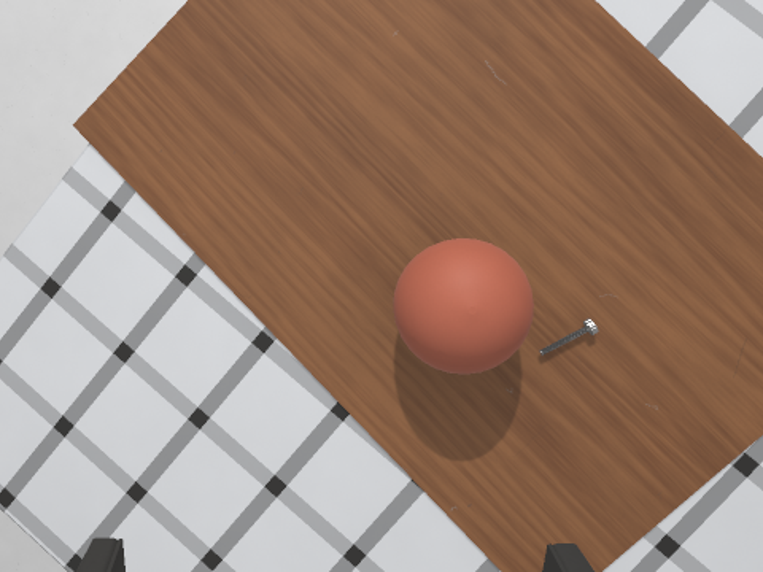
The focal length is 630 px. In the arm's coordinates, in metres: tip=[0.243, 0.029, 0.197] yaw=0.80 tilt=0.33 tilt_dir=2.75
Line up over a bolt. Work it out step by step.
Bolt: pixel (573, 336)
Going straight down, the gripper lands at: (354, 393)
Error right in the picture: about 0.096 m
Error up in the picture: about 0.030 m
Picture right, in the arm's axes = (cos(yaw), sin(yaw)) = (cos(0.80), sin(0.80)) = (0.697, 0.717)
Picture up, in the arm's axes = (-sin(yaw), cos(yaw)) = (-0.717, 0.697)
Move = error right * picture right + error up * picture up = 0.096 * (0.697, 0.717) + 0.030 * (-0.717, 0.697) = (0.045, 0.090) m
Target = tip + move = (0.243, 0.029) + (0.045, 0.090) = (0.288, 0.119) m
Distance to move = sqrt(0.045^2 + 0.090^2) = 0.101 m
Lined up before moving (within 0.02 m)? 0.101 >= 0.02, so no
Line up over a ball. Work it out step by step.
Ball: pixel (463, 305)
Going straight down, the gripper lands at: (354, 393)
Error right in the picture: about 0.040 m
Error up in the picture: about 0.046 m
Picture right, in the arm's axes = (cos(yaw), sin(yaw)) = (cos(0.80), sin(0.80)) = (0.697, 0.717)
Picture up, in the arm's axes = (-sin(yaw), cos(yaw)) = (-0.717, 0.697)
Move = error right * picture right + error up * picture up = 0.040 * (0.697, 0.717) + 0.046 * (-0.717, 0.697) = (-0.005, 0.061) m
Target = tip + move = (0.243, 0.029) + (-0.005, 0.061) = (0.238, 0.090) m
Distance to move = sqrt((-0.005)^2 + 0.061^2) = 0.061 m
Lined up before moving (within 0.02 m)? 0.061 >= 0.02, so no
